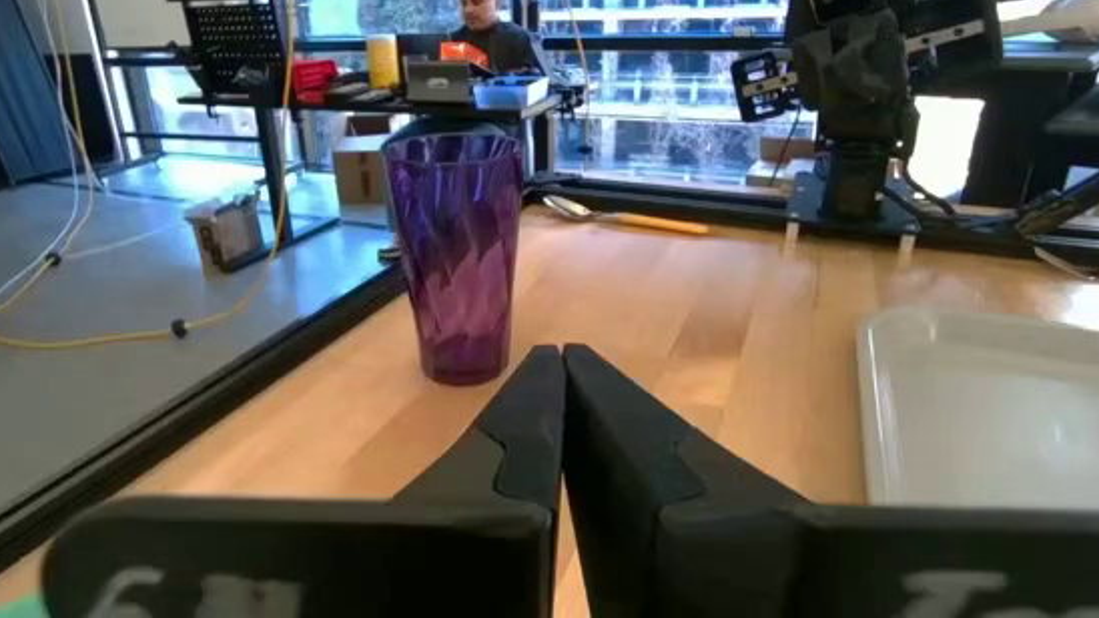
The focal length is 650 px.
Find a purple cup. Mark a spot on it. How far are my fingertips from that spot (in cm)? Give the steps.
Where the fingertips would meet: at (555, 377), depth ≈ 11.0 cm
Purple cup: at (456, 175), depth ≈ 38.4 cm
Forward = object depth - fingertip depth = 38.4 - 11.0 = 27.4 cm
Right of the fingertips ≈ -3.3 cm
Down from the fingertips ≈ -7.1 cm
Total distance = √(forward² + right² + down²) = √(27.4² + (-3.3)² + (-7.1)²) = 28.5 cm
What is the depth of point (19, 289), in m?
2.837
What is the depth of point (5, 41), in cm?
430.0
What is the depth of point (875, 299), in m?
0.558
